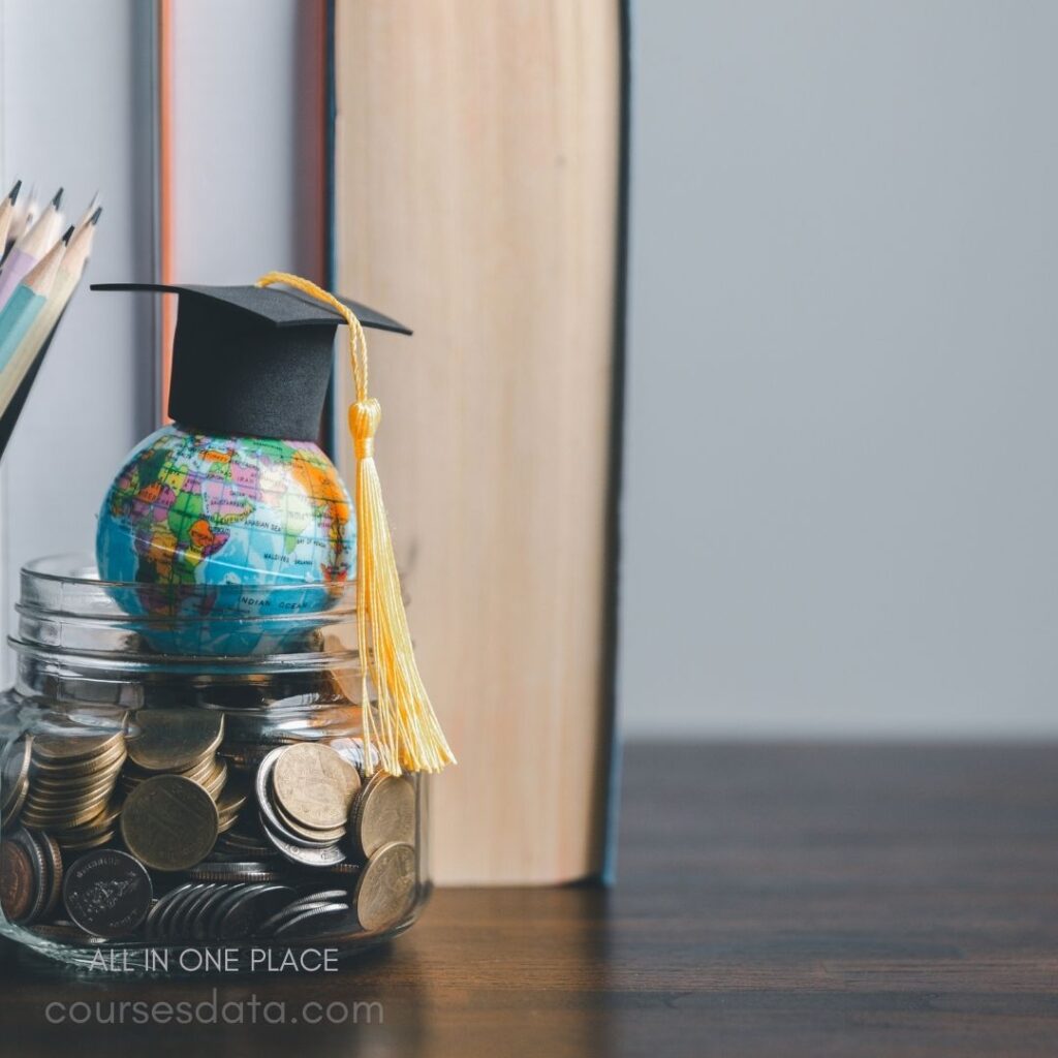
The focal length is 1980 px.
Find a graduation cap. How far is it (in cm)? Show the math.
Pixel: (253, 355)
Endpoints: (94, 289), (408, 334)
Apparent size = √((408 - 94)² + (334 - 289)²) = 317 px
Real size ≈ 7.4 cm
Distance from the camera = focal length · real size / apparent size = 1980 · 7.4 / 317 = 46.2 cm
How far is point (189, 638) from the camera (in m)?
0.458
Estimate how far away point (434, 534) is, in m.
0.527
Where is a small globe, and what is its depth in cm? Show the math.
Pixel: (226, 539)
Endpoints: (97, 539), (355, 537)
Apparent size = √((355 - 97)² + (539 - 537)²) = 258 px
Real size ≈ 6.0 cm
Distance from the camera = focal length · real size / apparent size = 1980 · 6.0 / 258 = 46.0 cm
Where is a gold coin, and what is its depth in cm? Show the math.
Pixel: (174, 738)
Endpoints: (128, 748), (223, 727)
Apparent size = √((223 - 128)² + (748 - 727)²) = 97 px
Real size ≈ 2.2 cm
Distance from the camera = focal length · real size / apparent size = 1980 · 2.2 / 97 = 44.9 cm
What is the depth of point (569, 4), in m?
0.519
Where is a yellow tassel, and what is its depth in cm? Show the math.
Pixel: (380, 585)
Endpoints: (320, 289), (413, 767)
Apparent size = √((413 - 320)² + (767 - 289)²) = 487 px
Real size ≈ 11.4 cm
Distance from the camera = focal length · real size / apparent size = 1980 · 11.4 / 487 = 46.3 cm
